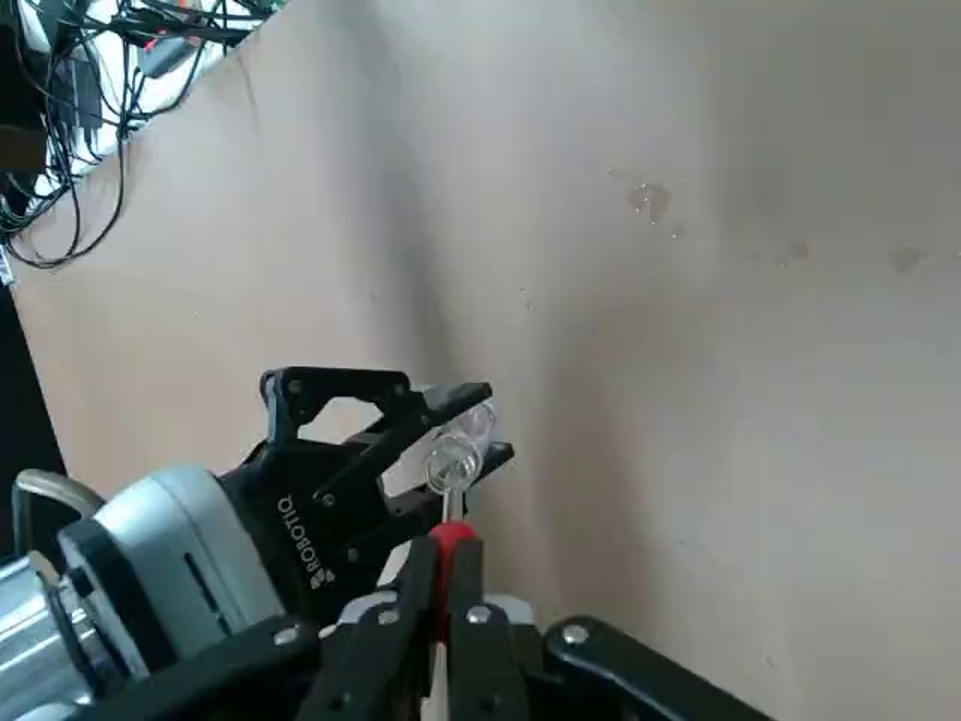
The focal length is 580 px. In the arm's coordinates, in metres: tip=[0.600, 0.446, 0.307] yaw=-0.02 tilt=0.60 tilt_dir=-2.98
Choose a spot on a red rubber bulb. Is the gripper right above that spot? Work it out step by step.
Red rubber bulb: at (452, 535)
Spot straight below the gripper: (719, 359)
Gap right in the picture: about 0.003 m
Gap up in the picture: about 0.012 m, after correcting for the viewing angle (in raw pixels, the point is below the landing spot)
Picture right, in the arm's axes = (cos(yaw), sin(yaw)) = (cos(-0.02), sin(-0.02)) = (1.000, -0.020)
Picture up, in the arm's axes = (-sin(yaw), cos(yaw)) = (0.020, 1.000)
Move = gap right * picture right + gap up * picture up = 0.003 * (1.000, -0.020) + 0.012 * (0.020, 1.000) = (0.003, 0.012) m
New position = tip + move = (0.600, 0.446) + (0.003, 0.012) = (0.603, 0.458) m
Distance to move = sqrt(0.003^2 + 0.012^2) = 0.012 m
Lined up (within 0.02 m)? 0.012 < 0.02, so yes
